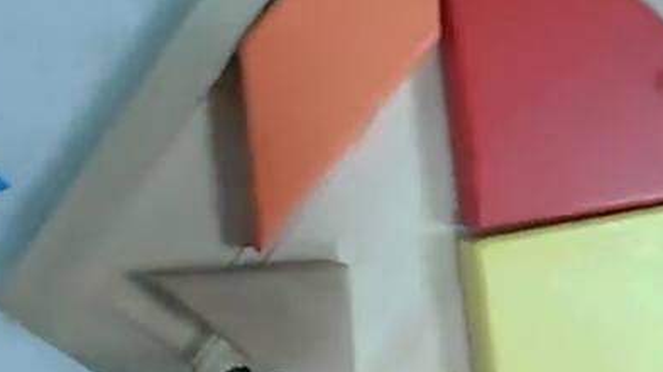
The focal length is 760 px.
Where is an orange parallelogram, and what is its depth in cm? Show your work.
Location: (342, 44)
Edges: (265, 10), (385, 99)
Size in the image = √((385 - 265)² + (99 - 10)²) = 149 px
True size ≈ 2.4 cm
Distance = focal length × true size / size in the image = 760 × 2.4 / 149 = 12.2 cm
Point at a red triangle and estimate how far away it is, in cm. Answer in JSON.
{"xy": [564, 75], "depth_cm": 13.2}
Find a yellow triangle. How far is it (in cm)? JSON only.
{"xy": [594, 345], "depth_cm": 13.8}
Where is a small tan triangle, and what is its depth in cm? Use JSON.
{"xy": [264, 315], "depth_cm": 13.5}
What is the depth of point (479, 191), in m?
0.132
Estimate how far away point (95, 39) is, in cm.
12.8
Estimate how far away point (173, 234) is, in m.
0.133
